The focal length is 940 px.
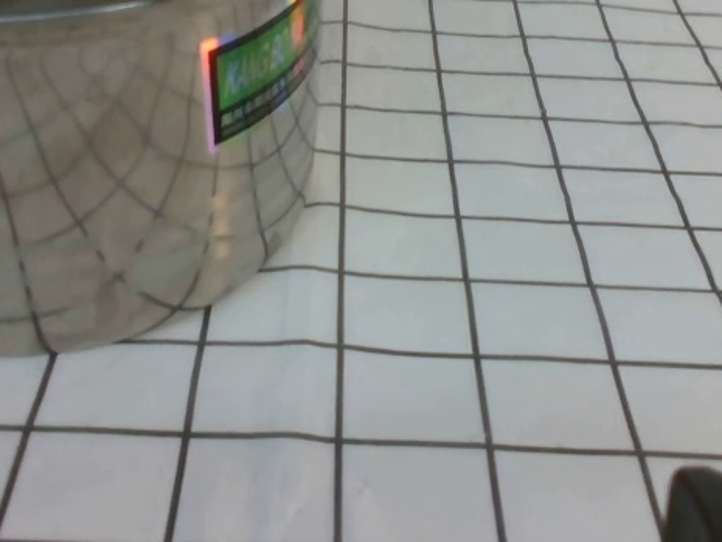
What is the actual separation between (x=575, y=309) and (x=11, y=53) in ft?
0.697

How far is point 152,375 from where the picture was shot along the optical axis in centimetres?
30.4

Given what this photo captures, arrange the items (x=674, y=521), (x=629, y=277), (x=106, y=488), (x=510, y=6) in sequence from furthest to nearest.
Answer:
(x=510, y=6), (x=629, y=277), (x=106, y=488), (x=674, y=521)

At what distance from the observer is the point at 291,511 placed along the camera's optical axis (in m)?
0.271

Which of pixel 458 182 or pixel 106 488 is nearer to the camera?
pixel 106 488

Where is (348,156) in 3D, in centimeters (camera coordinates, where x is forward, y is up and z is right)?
(40.4, 4.9, -0.5)

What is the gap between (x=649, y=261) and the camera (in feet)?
1.220

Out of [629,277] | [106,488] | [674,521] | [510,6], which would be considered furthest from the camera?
[510,6]

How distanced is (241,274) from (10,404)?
0.087m

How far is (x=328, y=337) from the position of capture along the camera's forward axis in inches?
12.75

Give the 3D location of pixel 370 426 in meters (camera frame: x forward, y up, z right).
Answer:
(0.297, -0.049, 0.003)

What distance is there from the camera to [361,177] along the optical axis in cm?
39.4

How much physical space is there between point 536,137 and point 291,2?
187 millimetres

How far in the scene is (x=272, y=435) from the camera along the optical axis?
29.1 centimetres

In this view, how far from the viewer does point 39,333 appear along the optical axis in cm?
29.8

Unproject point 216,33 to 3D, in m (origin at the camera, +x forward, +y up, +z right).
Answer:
(0.252, 0.063, -0.038)

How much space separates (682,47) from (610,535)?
0.320 metres

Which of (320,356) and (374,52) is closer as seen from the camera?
(320,356)

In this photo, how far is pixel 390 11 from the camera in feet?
1.660

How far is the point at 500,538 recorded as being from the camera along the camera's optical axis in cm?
27.2

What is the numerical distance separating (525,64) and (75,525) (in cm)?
32.2

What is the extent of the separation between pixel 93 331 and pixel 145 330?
1.7 cm
